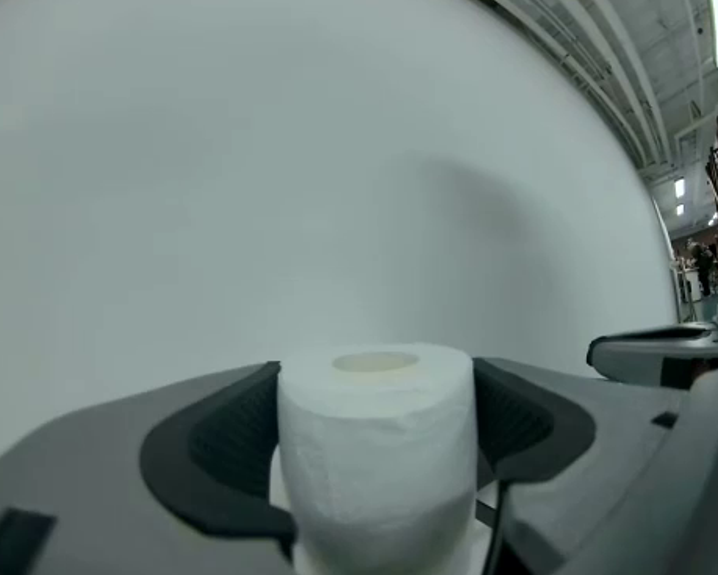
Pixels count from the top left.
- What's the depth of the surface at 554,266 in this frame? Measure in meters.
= 0.306
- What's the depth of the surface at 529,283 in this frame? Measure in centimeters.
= 27.3
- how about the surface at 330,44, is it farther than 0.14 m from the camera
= yes
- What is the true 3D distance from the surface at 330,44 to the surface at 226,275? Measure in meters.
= 0.345
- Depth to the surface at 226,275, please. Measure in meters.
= 0.163
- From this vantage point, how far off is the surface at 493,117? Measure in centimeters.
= 32.8
